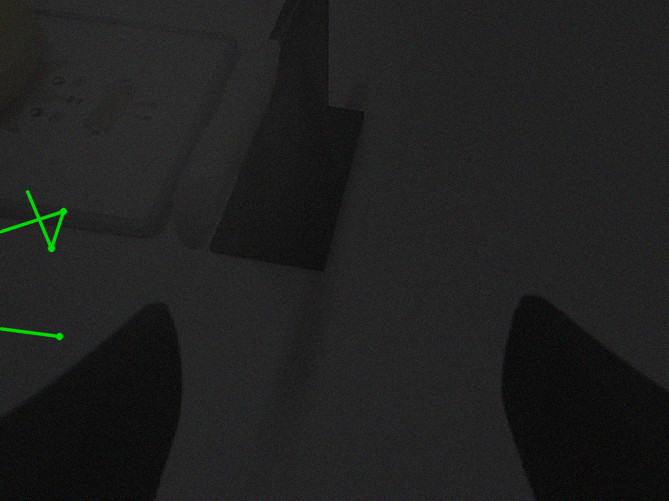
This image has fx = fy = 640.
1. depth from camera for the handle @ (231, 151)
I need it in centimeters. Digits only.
28
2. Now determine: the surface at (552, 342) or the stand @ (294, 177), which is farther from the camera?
stand @ (294, 177)
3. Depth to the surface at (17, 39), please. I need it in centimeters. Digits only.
50
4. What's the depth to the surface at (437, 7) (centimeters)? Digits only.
60
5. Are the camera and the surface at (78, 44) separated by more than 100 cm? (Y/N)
N.
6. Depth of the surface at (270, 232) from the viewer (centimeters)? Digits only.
40
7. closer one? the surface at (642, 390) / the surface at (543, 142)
surface at (642, 390)
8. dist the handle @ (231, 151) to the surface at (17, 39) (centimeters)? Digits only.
32
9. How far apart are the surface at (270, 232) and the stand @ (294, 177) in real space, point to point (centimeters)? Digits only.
4
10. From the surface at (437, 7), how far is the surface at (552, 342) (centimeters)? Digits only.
57
